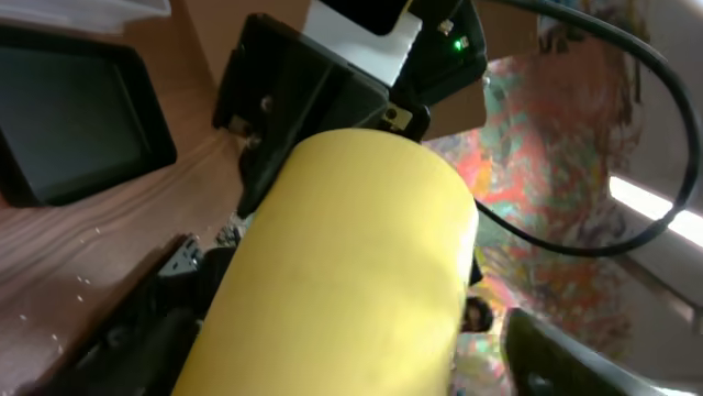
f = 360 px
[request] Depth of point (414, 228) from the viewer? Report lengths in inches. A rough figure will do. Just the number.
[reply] 3
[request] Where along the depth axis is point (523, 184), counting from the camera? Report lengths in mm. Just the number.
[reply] 3497
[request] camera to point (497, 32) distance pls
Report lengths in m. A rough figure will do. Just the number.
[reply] 0.78
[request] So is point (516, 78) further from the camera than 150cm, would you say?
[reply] yes
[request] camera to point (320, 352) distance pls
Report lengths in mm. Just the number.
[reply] 68
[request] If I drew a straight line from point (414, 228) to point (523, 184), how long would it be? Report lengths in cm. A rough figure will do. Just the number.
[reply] 380
